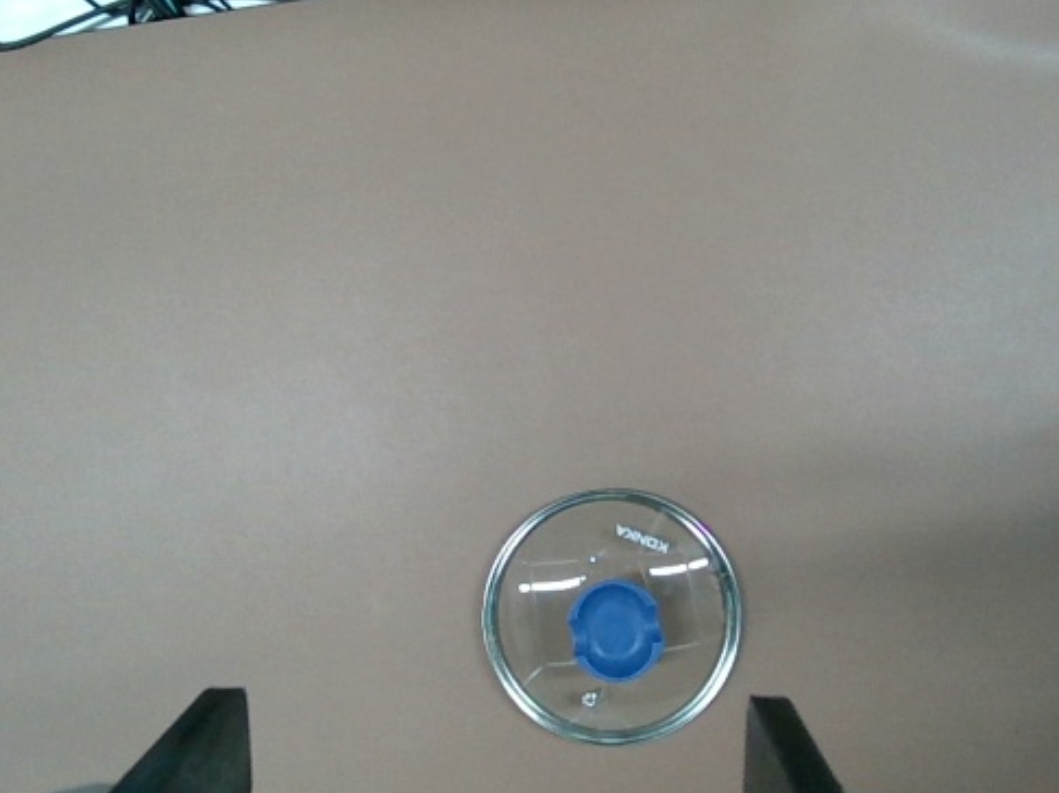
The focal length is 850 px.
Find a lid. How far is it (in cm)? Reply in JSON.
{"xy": [613, 615], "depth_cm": 52.3}
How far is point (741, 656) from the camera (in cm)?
56.9
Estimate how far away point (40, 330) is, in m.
0.588
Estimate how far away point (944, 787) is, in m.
0.562
